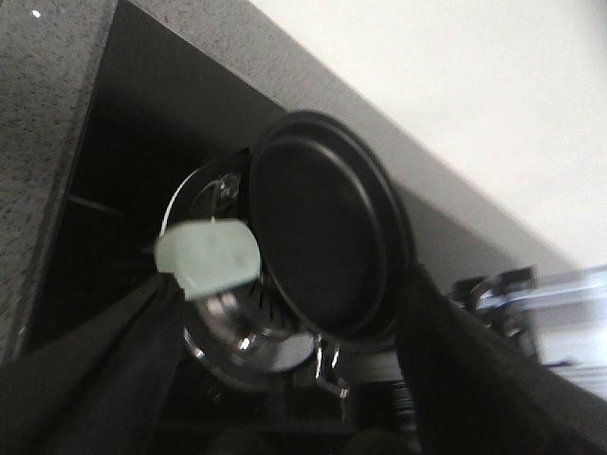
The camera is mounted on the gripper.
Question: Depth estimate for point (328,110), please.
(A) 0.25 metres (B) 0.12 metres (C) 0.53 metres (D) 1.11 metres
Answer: C

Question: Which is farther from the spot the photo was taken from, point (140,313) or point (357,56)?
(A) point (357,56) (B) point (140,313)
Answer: A

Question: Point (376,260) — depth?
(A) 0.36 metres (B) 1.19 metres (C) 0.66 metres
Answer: A

